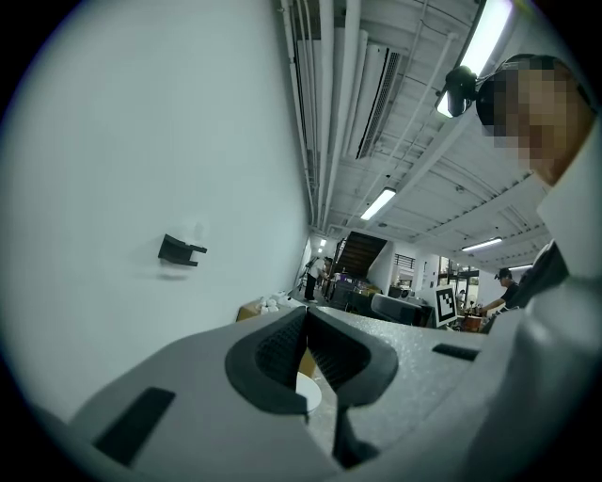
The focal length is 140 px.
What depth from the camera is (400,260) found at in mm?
3864

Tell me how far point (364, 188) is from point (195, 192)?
8.770 feet

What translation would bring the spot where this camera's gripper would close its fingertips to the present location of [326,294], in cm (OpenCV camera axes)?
(74.1, 154.9, 390.1)

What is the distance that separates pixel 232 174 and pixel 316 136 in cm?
119.8

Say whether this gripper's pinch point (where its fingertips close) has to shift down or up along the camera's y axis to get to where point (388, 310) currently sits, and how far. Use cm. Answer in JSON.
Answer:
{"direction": "down", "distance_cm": 4.4}

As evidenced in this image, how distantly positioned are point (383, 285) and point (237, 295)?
12.890 ft

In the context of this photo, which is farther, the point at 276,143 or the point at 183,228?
the point at 276,143

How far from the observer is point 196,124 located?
37.6cm

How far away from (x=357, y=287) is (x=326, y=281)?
922 millimetres

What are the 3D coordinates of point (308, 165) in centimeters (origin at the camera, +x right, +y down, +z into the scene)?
(9.2, -106.5, 187.5)

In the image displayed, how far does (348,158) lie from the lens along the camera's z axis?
75.00 inches

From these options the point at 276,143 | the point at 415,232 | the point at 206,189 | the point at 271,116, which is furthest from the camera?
the point at 415,232

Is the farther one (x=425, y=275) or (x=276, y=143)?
(x=425, y=275)

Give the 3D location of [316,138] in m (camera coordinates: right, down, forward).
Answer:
(0.172, -1.167, 1.427)

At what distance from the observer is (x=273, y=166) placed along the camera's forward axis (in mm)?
1127

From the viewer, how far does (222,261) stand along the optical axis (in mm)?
816

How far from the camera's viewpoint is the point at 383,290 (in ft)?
11.747

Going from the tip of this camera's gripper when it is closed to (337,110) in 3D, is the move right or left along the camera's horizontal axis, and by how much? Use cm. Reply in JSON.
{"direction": "right", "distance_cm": 31.9}

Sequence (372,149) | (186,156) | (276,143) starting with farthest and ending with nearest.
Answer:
(372,149)
(276,143)
(186,156)

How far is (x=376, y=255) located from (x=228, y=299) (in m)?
4.131

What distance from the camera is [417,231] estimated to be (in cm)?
313.7

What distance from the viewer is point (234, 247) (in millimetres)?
915

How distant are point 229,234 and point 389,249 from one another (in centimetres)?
432.4

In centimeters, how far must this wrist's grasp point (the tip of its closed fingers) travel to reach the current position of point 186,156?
64.5

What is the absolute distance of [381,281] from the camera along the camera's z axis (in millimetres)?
3738

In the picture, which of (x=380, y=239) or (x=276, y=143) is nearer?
(x=276, y=143)

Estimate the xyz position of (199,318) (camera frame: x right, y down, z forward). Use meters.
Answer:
(-0.602, 0.466, 0.673)
